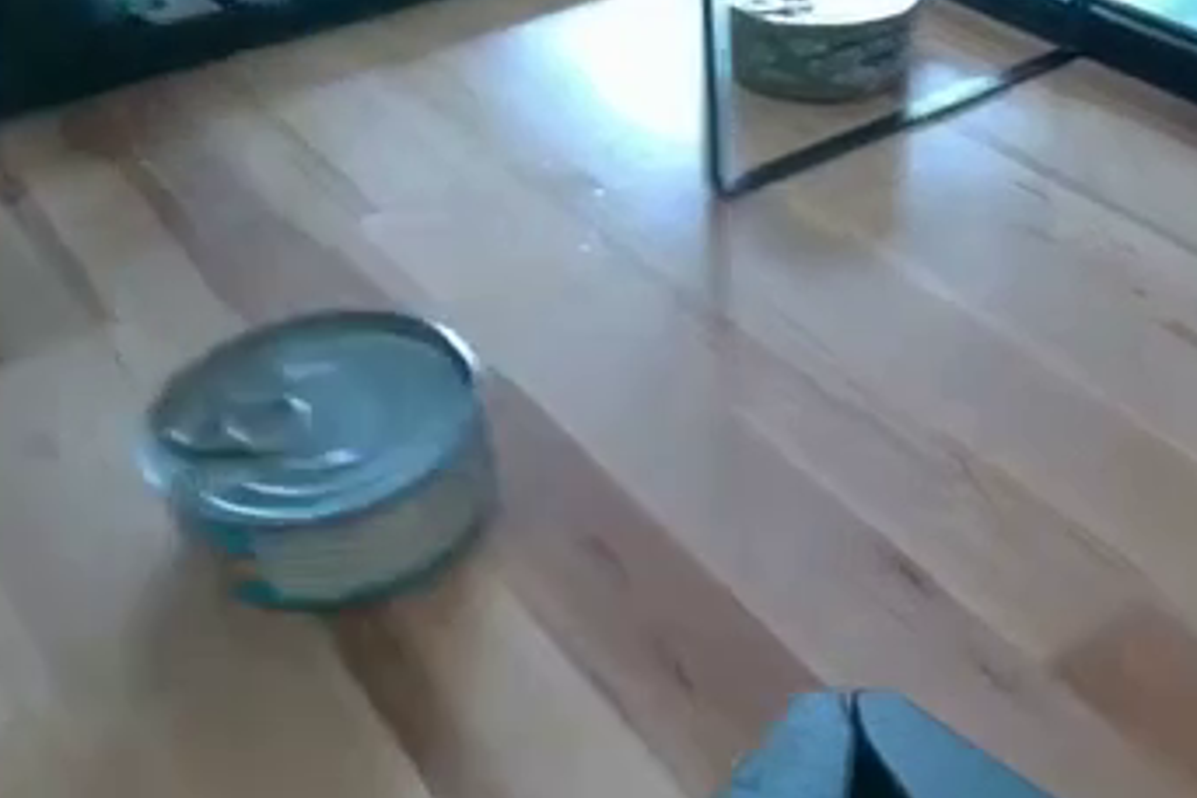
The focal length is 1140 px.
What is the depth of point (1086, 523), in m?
0.31
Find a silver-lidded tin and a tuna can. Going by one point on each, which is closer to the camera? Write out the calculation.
Silver-lidded tin: at (316, 446), depth ~ 28.3 cm
Tuna can: at (820, 1), depth ~ 47.7 cm
Depths: 28.3 < 47.7
Closer to the camera: silver-lidded tin
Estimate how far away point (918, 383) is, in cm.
35.1
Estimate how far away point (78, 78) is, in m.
0.49
